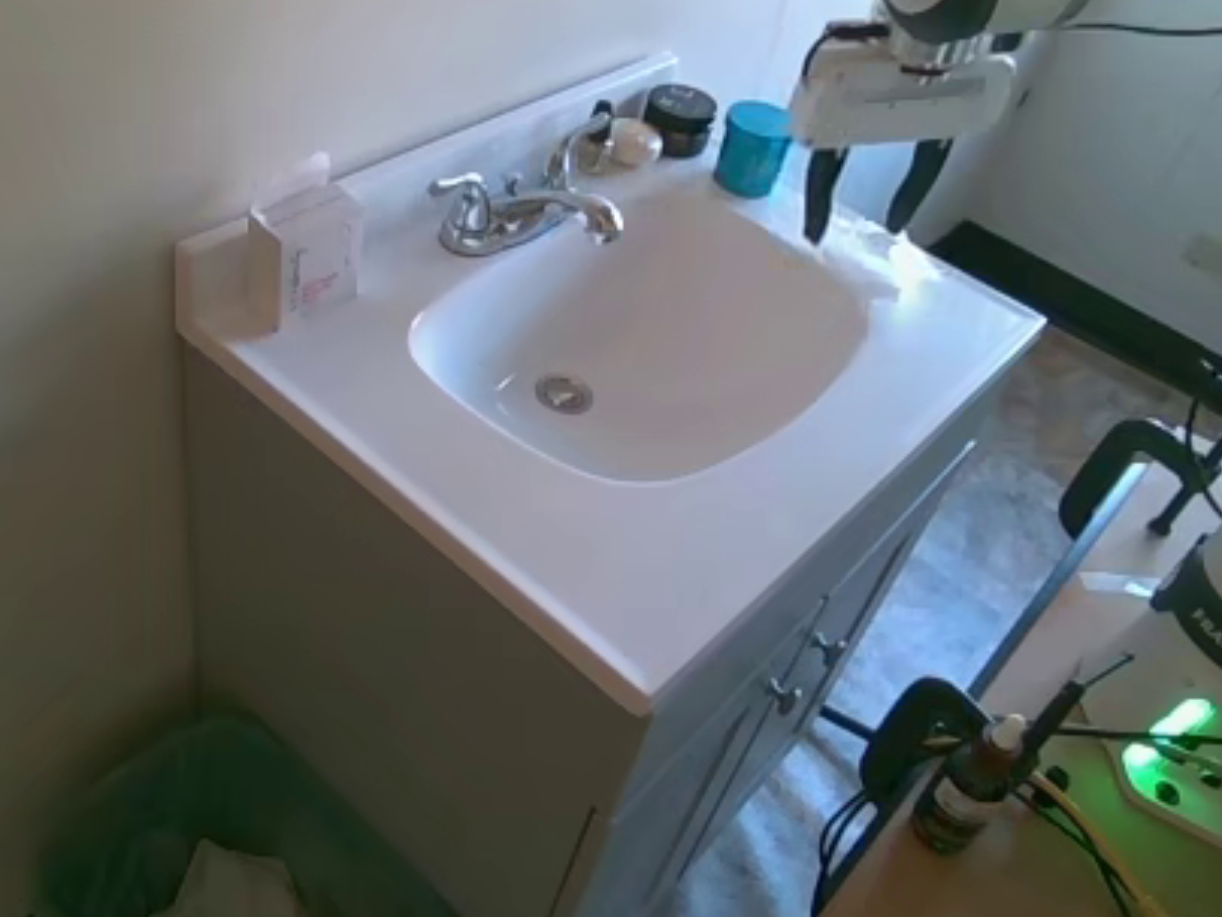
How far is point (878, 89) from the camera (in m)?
0.93
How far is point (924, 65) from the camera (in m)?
0.91
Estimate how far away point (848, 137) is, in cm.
94.9
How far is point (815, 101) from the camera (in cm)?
91.7
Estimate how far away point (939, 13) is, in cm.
76.3
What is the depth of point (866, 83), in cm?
92.5
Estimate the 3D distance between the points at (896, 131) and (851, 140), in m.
0.04
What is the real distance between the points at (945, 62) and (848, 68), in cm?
7.3
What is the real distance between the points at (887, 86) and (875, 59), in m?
0.03
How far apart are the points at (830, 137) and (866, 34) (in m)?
0.08
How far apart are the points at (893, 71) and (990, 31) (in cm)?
13.6
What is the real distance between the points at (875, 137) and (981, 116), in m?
0.10
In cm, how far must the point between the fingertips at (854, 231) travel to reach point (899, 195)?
5.0
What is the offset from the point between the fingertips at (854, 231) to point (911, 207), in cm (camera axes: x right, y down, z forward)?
4.7, -2.0, -1.0
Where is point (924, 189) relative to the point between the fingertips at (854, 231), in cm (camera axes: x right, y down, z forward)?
5.4, -3.4, -1.9
